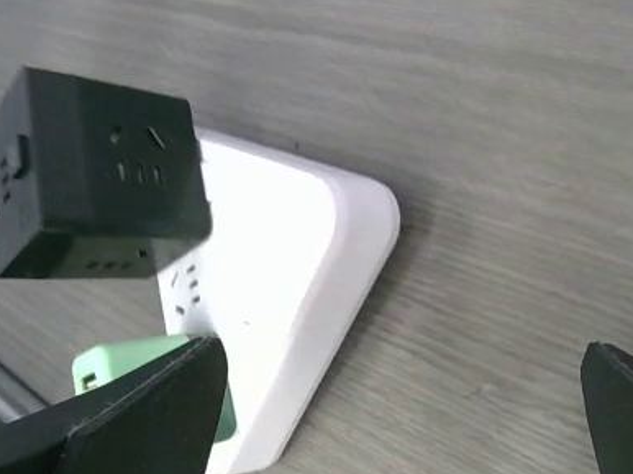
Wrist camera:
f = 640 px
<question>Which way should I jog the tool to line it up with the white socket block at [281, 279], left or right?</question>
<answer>Left</answer>
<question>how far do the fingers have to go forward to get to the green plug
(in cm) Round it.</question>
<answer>3cm</answer>
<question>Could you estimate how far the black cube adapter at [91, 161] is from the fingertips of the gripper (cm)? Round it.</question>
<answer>14cm</answer>
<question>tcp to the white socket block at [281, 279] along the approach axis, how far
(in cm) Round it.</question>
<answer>6cm</answer>
